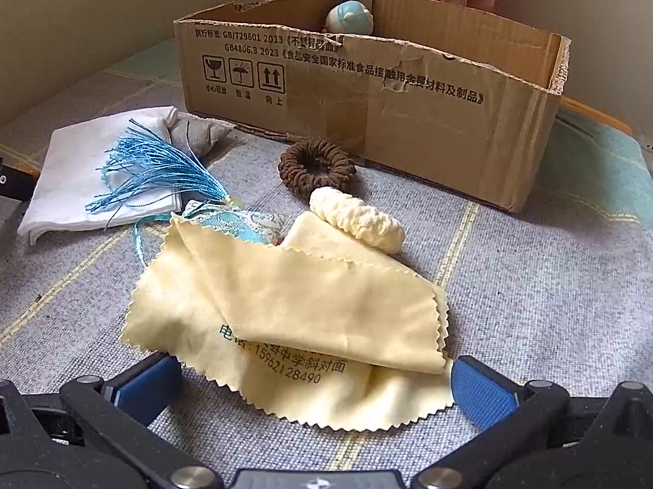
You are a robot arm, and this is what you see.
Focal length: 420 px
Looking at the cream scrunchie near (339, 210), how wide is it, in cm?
It's about 1.4 cm across.

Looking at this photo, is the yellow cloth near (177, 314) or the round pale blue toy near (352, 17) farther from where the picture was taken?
The round pale blue toy is further.

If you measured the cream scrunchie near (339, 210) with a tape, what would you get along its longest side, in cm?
It's 4.7 cm long.

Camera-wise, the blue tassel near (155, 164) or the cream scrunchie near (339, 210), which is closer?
The cream scrunchie is nearer.

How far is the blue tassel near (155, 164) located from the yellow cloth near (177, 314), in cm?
My estimate is 11.6 cm.

